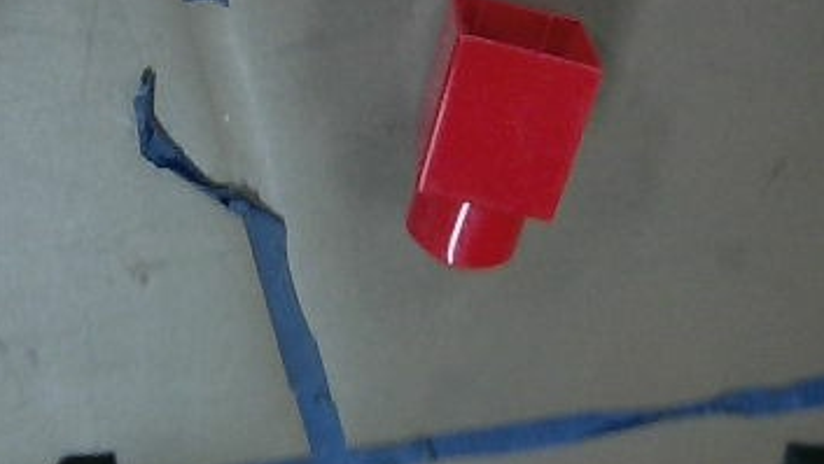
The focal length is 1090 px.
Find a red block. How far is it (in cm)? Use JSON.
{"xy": [517, 78], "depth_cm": 22.2}
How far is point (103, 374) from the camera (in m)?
0.288
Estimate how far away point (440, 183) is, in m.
0.230
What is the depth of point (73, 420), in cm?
29.4
